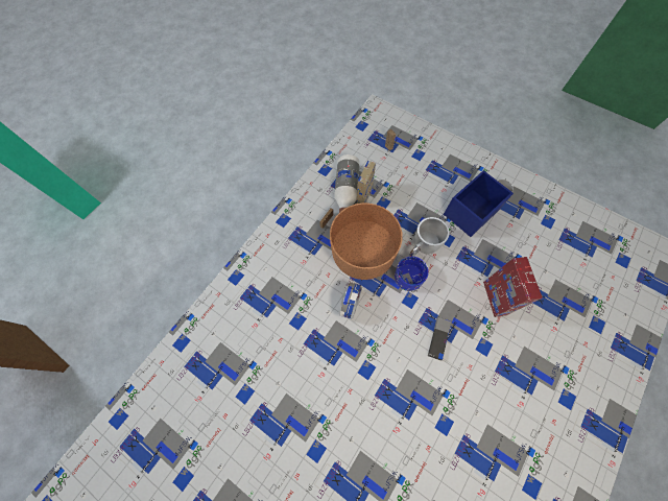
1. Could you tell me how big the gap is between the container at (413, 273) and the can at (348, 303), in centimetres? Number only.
9.2
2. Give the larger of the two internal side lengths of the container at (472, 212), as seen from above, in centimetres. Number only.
11.2
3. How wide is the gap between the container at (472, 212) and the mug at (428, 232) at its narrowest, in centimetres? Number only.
5.9
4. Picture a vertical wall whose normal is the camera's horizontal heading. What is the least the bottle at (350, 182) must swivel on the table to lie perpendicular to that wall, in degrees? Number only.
7
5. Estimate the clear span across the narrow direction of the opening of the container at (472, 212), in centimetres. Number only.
8.5
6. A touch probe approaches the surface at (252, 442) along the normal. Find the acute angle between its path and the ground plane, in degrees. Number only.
90
